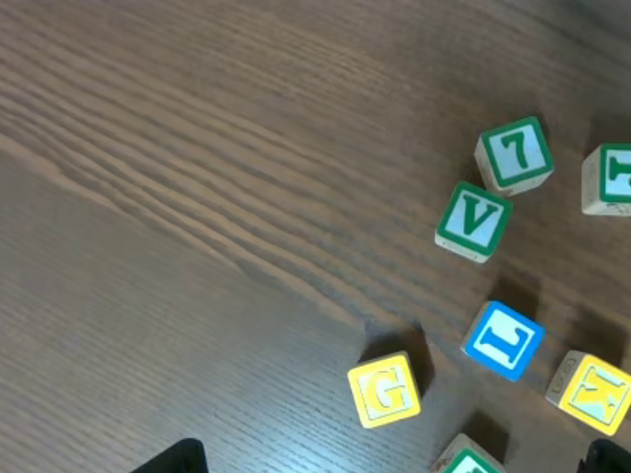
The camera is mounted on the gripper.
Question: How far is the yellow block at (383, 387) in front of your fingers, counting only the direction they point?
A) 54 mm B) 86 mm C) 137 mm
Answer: C

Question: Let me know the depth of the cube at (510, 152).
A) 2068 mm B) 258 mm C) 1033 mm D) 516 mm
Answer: B

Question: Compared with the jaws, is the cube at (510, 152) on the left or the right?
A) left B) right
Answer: B

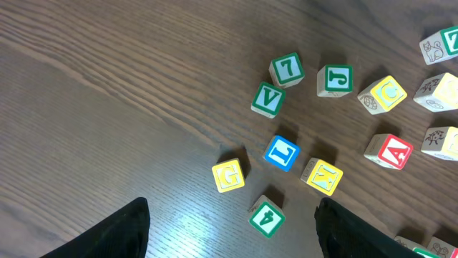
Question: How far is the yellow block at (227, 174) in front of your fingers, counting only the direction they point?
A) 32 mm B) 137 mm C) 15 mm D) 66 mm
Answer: B

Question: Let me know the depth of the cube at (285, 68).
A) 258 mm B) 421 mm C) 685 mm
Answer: A

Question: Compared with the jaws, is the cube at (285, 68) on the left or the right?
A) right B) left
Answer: A

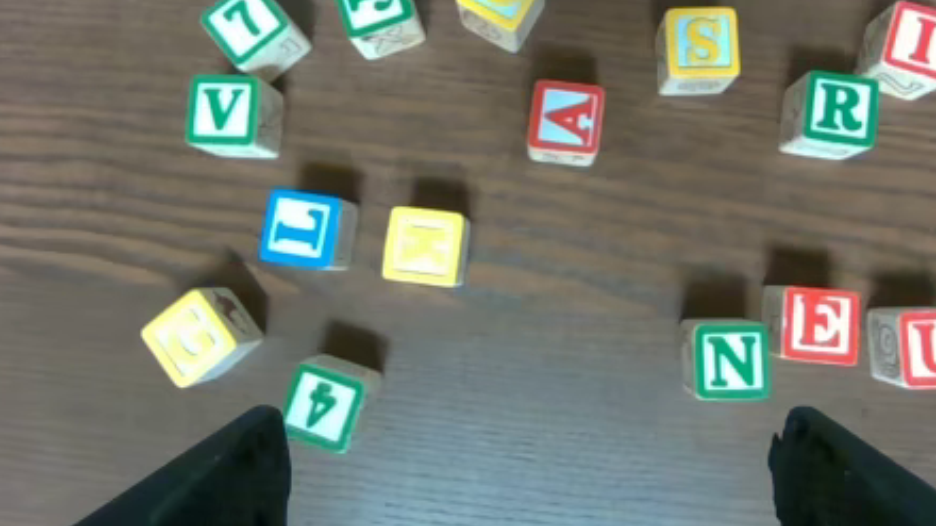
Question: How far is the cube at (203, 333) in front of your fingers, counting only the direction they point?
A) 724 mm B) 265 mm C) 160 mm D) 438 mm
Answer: C

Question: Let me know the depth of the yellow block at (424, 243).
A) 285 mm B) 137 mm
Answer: A

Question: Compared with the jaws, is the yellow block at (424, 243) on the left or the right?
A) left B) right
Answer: A

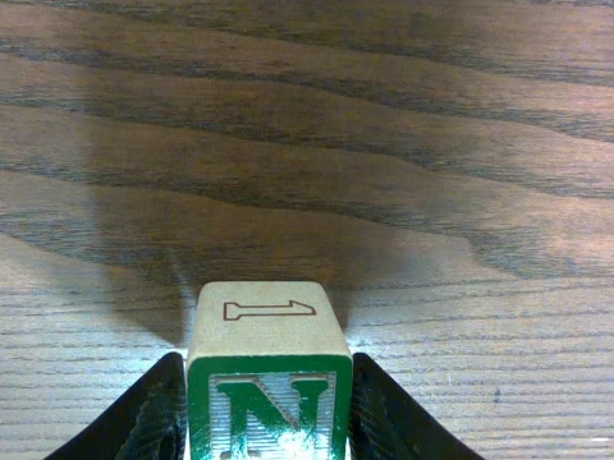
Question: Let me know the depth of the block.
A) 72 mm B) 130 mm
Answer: A

